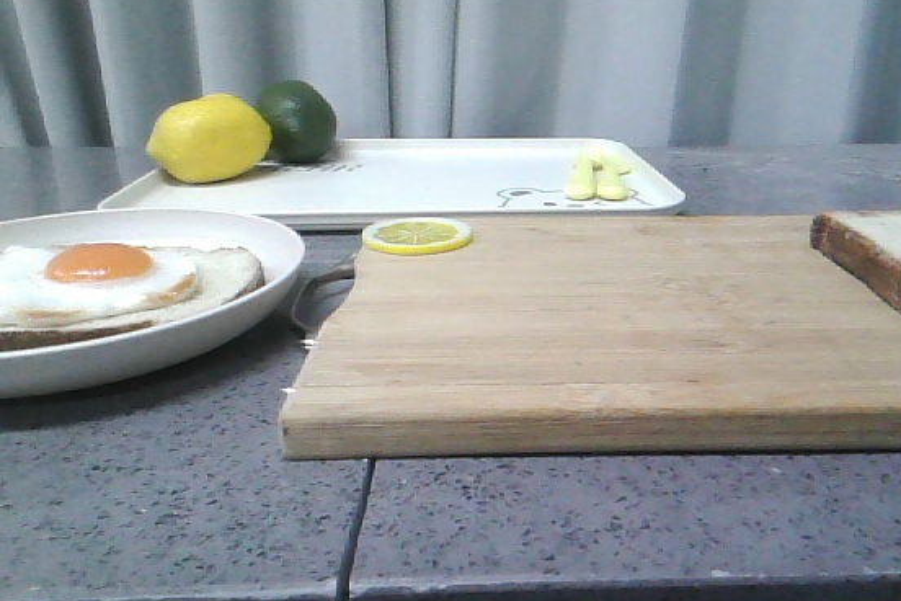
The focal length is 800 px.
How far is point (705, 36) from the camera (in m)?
0.807
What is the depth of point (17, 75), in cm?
81.0
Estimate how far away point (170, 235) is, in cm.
43.6
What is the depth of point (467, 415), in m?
0.256
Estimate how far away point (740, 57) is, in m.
0.850
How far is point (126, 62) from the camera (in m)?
0.766
